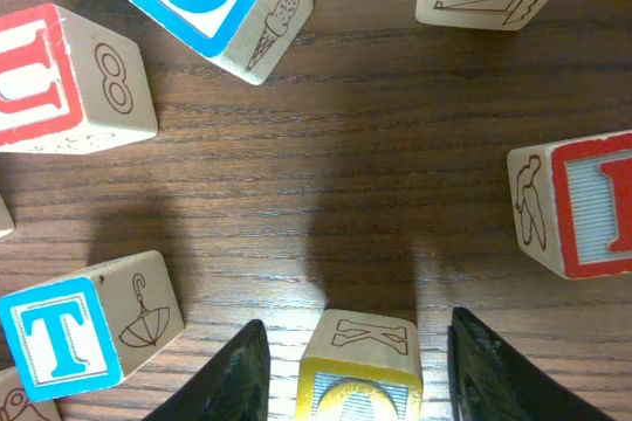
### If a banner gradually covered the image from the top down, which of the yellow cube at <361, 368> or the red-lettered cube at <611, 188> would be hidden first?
the red-lettered cube

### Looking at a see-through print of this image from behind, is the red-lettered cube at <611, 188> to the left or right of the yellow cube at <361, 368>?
left

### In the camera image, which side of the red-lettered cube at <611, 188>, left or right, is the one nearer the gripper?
left

